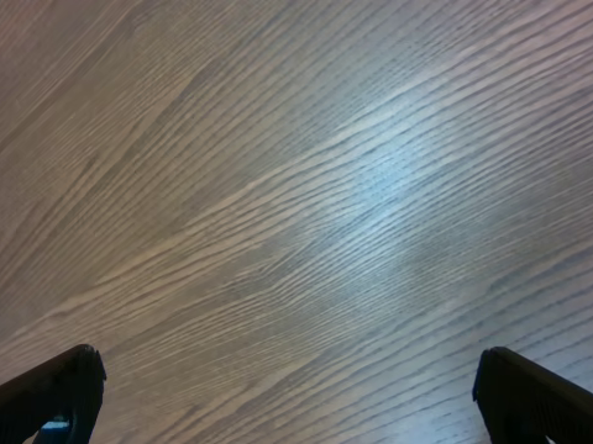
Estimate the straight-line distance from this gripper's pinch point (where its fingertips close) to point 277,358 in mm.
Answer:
288

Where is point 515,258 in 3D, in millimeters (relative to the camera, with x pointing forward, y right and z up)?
(296, 161, -27)

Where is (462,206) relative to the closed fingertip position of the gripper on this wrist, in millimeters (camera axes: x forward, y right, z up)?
(211, 128, 46)

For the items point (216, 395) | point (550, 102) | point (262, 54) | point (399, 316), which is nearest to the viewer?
point (550, 102)

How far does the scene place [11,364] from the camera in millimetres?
494

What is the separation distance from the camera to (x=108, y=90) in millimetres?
416

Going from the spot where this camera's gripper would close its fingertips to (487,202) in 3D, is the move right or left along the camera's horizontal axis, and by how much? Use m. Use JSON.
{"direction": "right", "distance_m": 0.144}

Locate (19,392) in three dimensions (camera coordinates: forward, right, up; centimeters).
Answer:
(6.7, -4.7, -2.9)

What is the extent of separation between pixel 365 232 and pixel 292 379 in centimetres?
15.0

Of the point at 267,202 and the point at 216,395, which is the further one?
the point at 216,395

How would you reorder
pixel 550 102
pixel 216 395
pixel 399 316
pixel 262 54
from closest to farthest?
pixel 550 102 < pixel 399 316 < pixel 262 54 < pixel 216 395

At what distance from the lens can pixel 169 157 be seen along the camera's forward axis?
1.295ft

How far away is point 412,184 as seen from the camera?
1.044 feet

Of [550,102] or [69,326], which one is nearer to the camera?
[550,102]

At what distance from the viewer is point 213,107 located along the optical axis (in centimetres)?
37.5

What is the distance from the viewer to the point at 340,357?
0.347m

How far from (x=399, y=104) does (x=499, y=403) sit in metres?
0.269

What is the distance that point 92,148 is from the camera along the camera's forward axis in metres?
0.429

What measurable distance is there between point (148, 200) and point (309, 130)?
0.183 m

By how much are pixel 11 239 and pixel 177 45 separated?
319 mm

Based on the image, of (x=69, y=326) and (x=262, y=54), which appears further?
(x=69, y=326)

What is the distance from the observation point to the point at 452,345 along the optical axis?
315 mm

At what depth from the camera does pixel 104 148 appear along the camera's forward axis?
0.423 meters

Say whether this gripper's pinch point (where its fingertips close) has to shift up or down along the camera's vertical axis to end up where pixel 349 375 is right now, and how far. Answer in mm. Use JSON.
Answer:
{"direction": "down", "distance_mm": 98}

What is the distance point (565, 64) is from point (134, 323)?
0.444 meters

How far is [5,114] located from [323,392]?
484 millimetres

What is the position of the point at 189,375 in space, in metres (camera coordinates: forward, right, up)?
(0.402, -0.108, -0.155)
